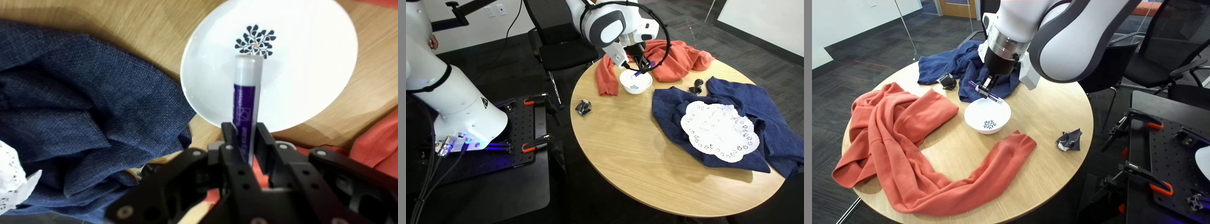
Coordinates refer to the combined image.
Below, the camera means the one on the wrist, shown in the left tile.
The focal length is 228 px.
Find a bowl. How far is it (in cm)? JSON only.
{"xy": [311, 81], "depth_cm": 24.3}
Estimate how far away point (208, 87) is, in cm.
24.3
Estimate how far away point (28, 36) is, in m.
0.220
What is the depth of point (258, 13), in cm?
21.3
